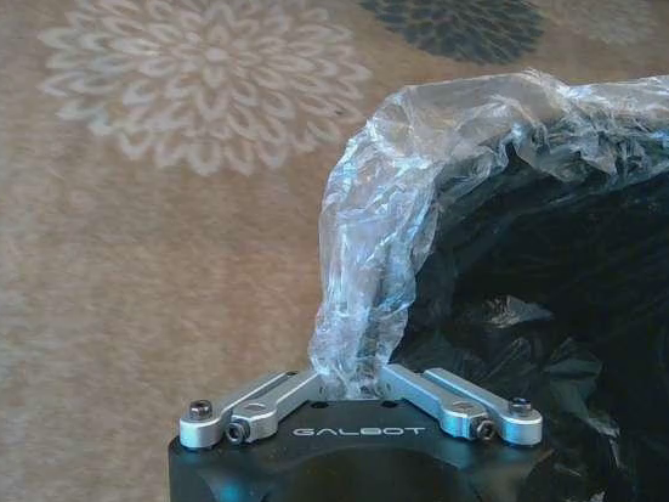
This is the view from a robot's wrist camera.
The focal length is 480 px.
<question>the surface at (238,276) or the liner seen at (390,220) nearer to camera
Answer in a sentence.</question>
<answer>Looking at the surface at (238,276) and the liner seen at (390,220), what sits nearer the lens is the liner seen at (390,220).</answer>
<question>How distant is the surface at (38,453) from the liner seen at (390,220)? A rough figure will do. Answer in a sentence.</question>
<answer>Going straight from the liner seen at (390,220) to the surface at (38,453) covers 0.39 m.</answer>
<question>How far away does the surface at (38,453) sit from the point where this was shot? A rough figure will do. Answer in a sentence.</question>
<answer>From the lens, the surface at (38,453) is about 0.38 m away.</answer>
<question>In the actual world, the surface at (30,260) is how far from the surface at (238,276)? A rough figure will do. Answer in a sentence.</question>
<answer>The actual distance between the surface at (30,260) and the surface at (238,276) is close to 0.21 m.</answer>
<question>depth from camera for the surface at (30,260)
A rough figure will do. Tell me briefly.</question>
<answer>The camera depth at the surface at (30,260) is 0.47 m.</answer>
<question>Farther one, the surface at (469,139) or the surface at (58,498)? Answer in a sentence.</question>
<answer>Between the surface at (58,498) and the surface at (469,139), the one that lies farther from the camera is the surface at (58,498).</answer>
